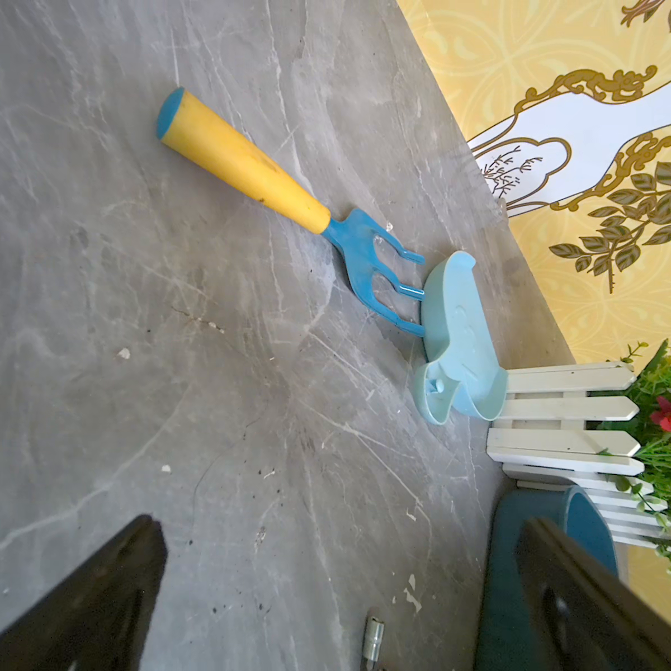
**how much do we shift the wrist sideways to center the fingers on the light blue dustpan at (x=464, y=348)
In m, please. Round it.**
Probably 0.13 m to the right.

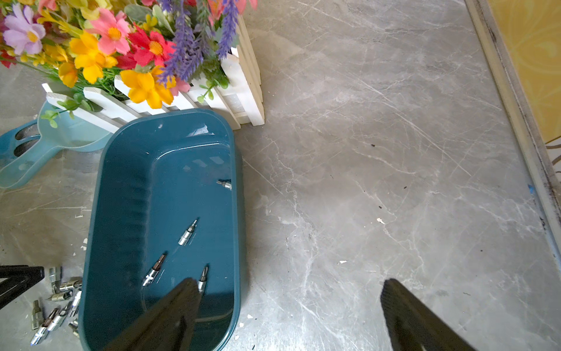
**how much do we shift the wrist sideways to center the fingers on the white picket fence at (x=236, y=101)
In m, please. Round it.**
Probably 0.07 m to the left.

